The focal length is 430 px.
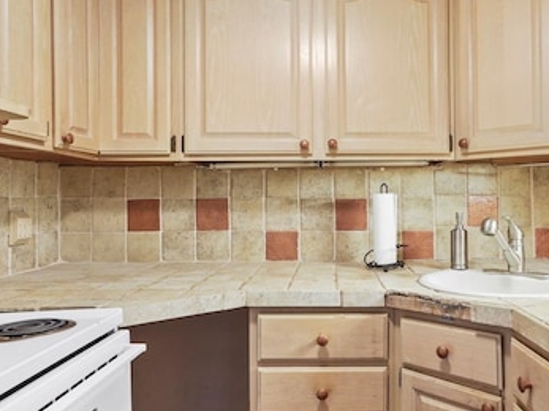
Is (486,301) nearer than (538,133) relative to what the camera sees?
Yes

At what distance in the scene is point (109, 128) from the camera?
166cm

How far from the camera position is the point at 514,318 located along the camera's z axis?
918mm

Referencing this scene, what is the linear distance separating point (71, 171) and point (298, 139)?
1022 mm

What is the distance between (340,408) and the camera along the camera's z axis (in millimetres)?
1255

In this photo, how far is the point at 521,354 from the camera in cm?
91

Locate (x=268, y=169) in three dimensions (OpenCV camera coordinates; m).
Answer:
(-0.01, -0.15, 1.87)

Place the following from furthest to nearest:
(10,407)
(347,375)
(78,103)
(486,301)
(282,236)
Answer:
1. (282,236)
2. (78,103)
3. (347,375)
4. (486,301)
5. (10,407)

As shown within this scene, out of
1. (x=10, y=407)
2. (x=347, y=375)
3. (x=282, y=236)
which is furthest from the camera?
(x=282, y=236)

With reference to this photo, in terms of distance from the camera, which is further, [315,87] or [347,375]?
[315,87]

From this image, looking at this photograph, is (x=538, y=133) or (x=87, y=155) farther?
(x=87, y=155)

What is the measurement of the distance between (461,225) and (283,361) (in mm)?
818

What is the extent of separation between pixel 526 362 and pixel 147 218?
1.55 meters

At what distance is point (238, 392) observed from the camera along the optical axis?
1.94 meters

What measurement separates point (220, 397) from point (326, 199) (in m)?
0.98

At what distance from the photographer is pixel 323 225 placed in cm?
184

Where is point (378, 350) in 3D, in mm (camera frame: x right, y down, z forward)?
(313, 427, 1235)

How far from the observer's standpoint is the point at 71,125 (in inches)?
60.2

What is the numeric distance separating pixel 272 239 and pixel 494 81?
107cm

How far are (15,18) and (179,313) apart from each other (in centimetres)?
89

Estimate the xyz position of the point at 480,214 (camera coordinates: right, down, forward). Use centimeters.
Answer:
(88, 4, 172)

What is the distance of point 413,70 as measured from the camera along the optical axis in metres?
1.52

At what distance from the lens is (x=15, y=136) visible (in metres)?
1.31
